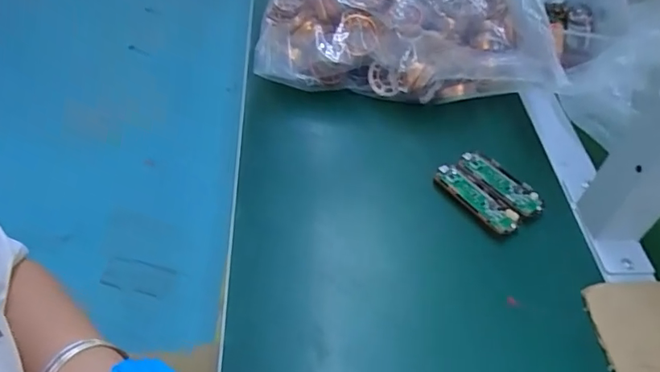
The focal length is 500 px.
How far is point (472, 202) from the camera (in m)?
0.426
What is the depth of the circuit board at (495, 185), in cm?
44.1
